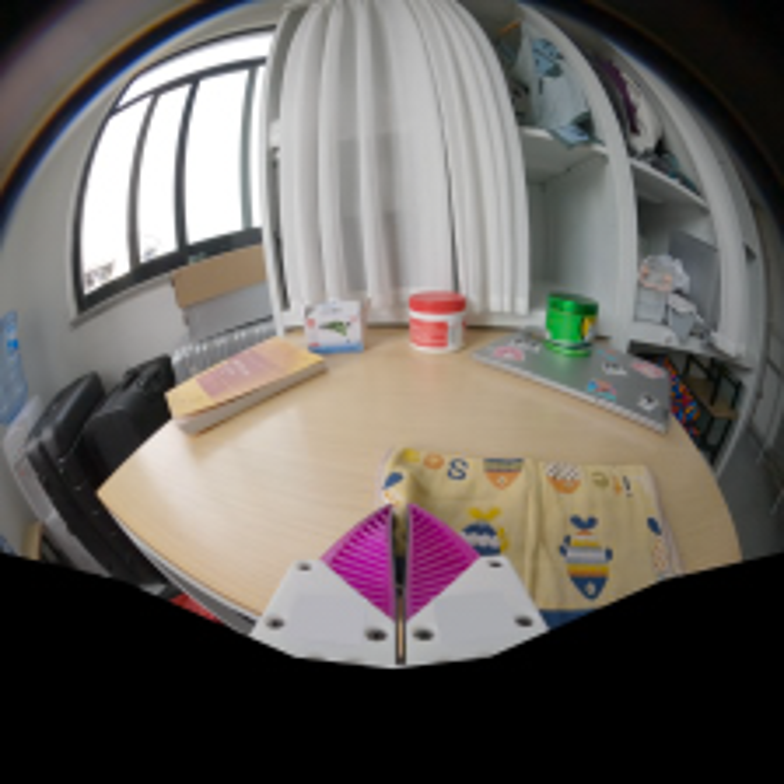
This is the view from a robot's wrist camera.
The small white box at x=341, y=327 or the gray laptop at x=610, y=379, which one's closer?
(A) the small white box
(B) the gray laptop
(B)
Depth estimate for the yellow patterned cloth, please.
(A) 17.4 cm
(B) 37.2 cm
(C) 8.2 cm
(A)
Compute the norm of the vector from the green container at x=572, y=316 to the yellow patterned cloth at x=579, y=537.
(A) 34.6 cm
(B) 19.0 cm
(A)
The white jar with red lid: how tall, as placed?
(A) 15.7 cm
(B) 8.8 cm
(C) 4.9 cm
(B)
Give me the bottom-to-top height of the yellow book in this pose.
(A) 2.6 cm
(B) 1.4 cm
(A)
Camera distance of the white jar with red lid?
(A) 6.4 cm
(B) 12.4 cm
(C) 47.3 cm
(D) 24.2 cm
(C)
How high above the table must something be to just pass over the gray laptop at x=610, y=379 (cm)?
1.9 cm.
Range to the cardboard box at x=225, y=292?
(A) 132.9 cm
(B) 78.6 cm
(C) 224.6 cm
(B)
